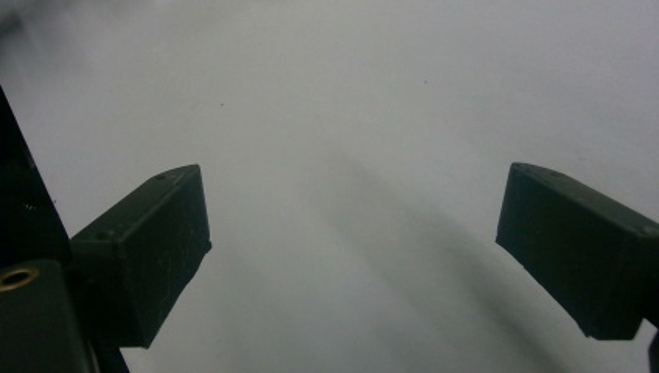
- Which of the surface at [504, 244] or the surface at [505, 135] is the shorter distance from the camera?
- the surface at [504, 244]
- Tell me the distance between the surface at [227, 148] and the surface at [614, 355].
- about 174 mm
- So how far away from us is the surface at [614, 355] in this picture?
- about 102 mm
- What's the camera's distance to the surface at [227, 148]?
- about 178 mm
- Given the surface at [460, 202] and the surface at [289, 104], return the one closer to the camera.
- the surface at [460, 202]
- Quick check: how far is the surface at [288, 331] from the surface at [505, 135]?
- about 118 mm
